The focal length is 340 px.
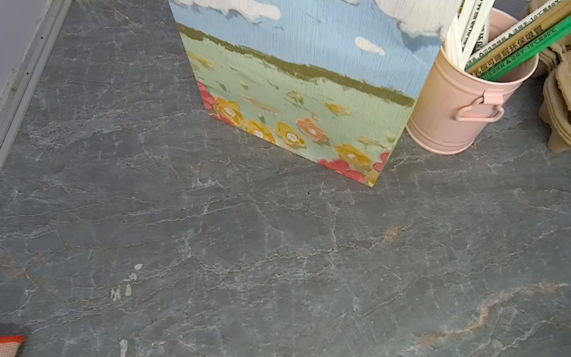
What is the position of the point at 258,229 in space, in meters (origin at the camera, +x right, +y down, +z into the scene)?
(-0.026, 0.050, 0.356)

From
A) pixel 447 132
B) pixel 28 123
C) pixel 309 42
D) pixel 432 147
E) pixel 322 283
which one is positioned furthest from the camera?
pixel 28 123

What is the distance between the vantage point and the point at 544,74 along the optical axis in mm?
415

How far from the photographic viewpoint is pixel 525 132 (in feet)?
1.309

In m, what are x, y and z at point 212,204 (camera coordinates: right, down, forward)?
(-0.075, 0.026, 0.369)

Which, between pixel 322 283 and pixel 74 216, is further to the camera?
pixel 74 216

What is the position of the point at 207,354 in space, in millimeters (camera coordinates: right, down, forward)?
(-68, 149, 308)

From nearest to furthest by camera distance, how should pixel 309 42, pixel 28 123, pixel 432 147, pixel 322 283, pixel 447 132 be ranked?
pixel 309 42 < pixel 322 283 < pixel 447 132 < pixel 432 147 < pixel 28 123

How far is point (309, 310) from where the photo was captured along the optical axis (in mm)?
320

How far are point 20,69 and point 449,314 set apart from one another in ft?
1.963

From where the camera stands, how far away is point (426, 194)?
1.206 ft

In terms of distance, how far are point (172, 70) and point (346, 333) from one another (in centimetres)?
35.4

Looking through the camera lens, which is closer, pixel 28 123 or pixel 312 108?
pixel 312 108

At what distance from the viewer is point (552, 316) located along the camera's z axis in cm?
31.0

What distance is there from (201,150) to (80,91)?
0.545 ft

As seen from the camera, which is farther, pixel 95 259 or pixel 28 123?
pixel 28 123

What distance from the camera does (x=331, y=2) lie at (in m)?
0.211

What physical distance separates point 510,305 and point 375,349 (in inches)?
5.68

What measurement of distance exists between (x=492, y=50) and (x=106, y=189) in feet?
1.373

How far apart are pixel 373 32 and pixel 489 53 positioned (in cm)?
19.3

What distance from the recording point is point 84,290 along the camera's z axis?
1.099ft

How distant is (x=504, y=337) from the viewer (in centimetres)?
30.4

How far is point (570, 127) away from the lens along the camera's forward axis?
34.0 centimetres
